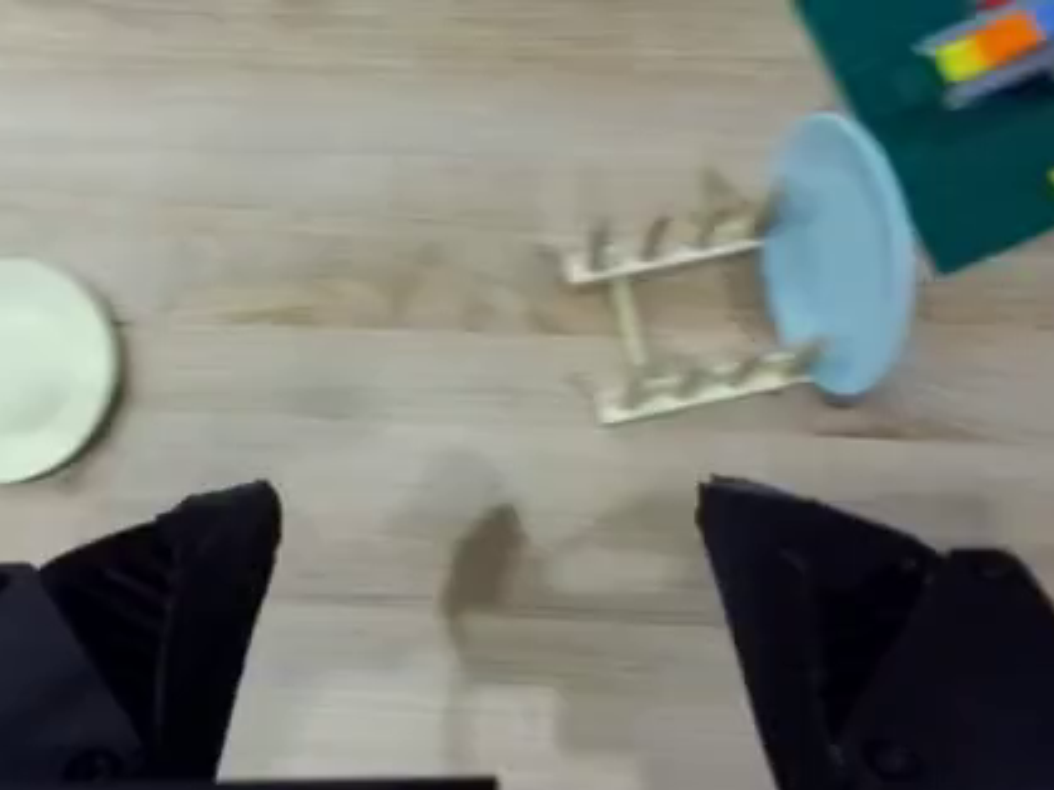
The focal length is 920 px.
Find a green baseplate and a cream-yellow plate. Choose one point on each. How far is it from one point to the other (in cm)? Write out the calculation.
Green baseplate: pixel (972, 154), depth ≈ 44.4 cm
Cream-yellow plate: pixel (6, 363), depth ≈ 46.3 cm
Difference in the image plane ≈ 48.7 cm
Depth difference = 46.3 − 44.4 = 1.9 cm
Total distance = √(difference in the image plane² + depth difference²) = √(48.7² + 1.9²) = 48.7 cm
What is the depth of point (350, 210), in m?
0.467
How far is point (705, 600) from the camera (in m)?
0.427
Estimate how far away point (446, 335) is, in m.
0.454
